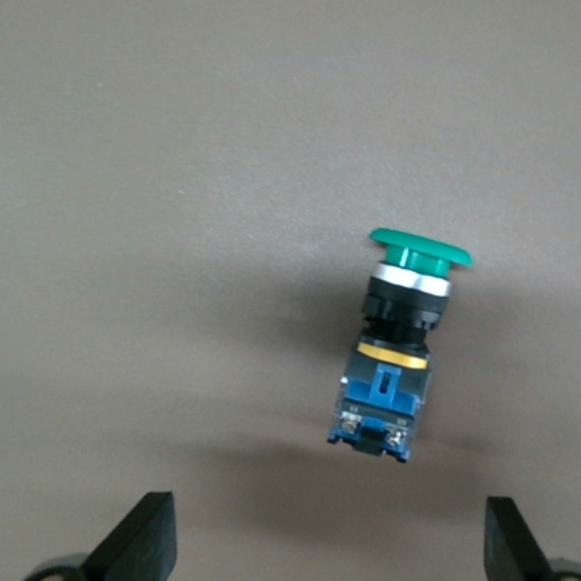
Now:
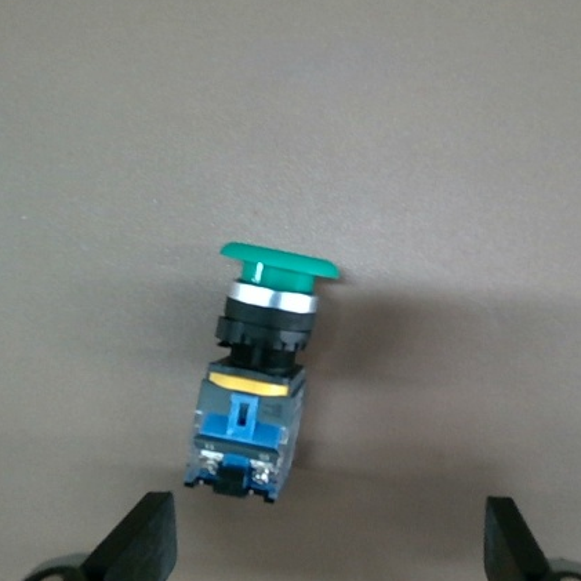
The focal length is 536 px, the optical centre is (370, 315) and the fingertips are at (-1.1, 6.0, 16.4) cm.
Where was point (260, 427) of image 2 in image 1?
[399, 395]
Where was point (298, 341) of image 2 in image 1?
[434, 321]
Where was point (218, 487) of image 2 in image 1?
[357, 446]
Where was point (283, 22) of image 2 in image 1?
[429, 25]
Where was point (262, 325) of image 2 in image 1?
[407, 304]
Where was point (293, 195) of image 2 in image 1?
[426, 187]
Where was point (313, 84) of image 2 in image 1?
[452, 85]
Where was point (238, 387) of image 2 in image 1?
[384, 357]
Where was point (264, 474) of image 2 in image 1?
[396, 436]
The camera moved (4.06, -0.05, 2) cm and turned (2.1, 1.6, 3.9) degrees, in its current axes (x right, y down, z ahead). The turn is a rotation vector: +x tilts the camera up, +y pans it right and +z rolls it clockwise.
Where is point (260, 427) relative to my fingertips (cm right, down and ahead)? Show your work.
Match in image 1: (399, 395)
Lens distortion: small
Corrected for the turn = (399, 395) rotated by (-2.1, -1.6, -3.9) degrees = (390, 413)
Parallax in x = 390 - 260 = 130 px
Pixels from centre = 390 - 370 = 20 px
Depth = (focal length · move right - pixels from centre · move ahead) / parallax = (536 · 4.06 - 20 · 2) / 130 = (2176.16 - 40) / 130 = 2136.16 / 130 = 16.4 cm
Right of the camera = (x - centre x) · depth / focal length = (260 - 370) · 16.4 / 536 = -3.4 cm
Down from the camera = (y - centre y) · depth / focal length = (427 - 315) · 16.4 / 536 = 3.4 cm
Offset = (right, down, depth) - fingertips = (-3.4, 3.4, 16.4) - (-1.1, 6.0, 16.4) = (-2.3, -2.6, 0.0) cm
If I closed now, would that point be between the fingertips? no
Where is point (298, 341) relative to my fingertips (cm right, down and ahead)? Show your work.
Match in image 1: (434, 321)
Lens distortion: small
Corrected for the turn = (434, 321) rotated by (-2.1, -1.6, -3.9) degrees = (420, 337)
Parallax in x = 420 - 298 = 122 px
Pixels from centre = 420 - 370 = 50 px
Depth = (focal length · move right - pixels from centre · move ahead) / parallax = (536 · 4.06 - 50 · 2) / 122 = (2176.16 - 100) / 122 = 2076.16 / 122 = 17.0 cm
Right of the camera = (x - centre x) · depth / focal length = (298 - 370) · 17.0 / 536 = -2.3 cm
Down from the camera = (y - centre y) · depth / focal length = (341 - 315) · 17.0 / 536 = 0.8 cm
Offset = (right, down, depth) - fingertips = (-2.3, 0.8, 17.0) - (-1.1, 6.0, 16.4) = (-1.2, -5.2, 0.6) cm
If I closed now, would that point be between the fingertips? no
